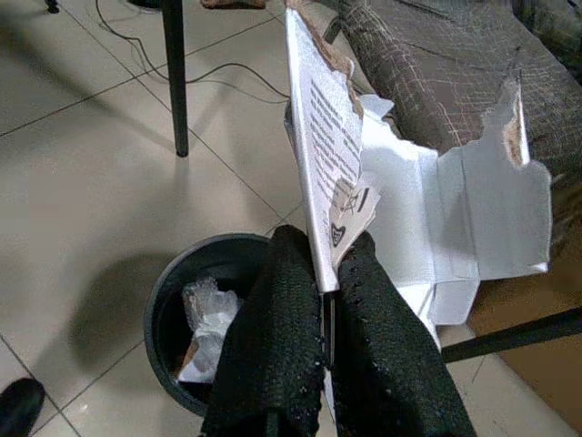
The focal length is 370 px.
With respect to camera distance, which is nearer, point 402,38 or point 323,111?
point 323,111

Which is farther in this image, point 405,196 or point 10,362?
point 10,362

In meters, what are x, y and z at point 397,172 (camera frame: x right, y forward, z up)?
(0.044, 0.152, 0.017)

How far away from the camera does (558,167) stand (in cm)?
55.7

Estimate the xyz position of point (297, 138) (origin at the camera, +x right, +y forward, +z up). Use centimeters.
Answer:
(0.1, 8.3, 1.7)

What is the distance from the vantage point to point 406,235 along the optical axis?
15.0 cm

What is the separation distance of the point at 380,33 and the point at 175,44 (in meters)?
0.32

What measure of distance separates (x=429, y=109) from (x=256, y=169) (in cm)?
46.5

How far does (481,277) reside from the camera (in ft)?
0.45

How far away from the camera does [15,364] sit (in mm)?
599

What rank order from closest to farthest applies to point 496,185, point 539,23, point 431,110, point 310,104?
point 310,104, point 496,185, point 431,110, point 539,23

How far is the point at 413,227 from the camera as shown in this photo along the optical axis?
0.497 feet

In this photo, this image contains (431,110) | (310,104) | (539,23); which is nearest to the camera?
(310,104)

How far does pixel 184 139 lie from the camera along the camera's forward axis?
0.81 metres

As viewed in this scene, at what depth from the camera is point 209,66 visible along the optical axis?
0.98m

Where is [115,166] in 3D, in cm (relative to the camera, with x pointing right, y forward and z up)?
(-38.6, 80.2, 10.6)

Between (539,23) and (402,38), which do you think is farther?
(539,23)

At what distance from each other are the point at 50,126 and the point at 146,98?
217 millimetres

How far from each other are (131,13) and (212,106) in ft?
1.25

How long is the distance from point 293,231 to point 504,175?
0.08 meters

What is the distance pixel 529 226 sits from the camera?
11.5 cm

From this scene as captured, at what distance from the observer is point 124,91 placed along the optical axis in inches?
34.86

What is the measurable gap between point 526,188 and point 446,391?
0.08 meters
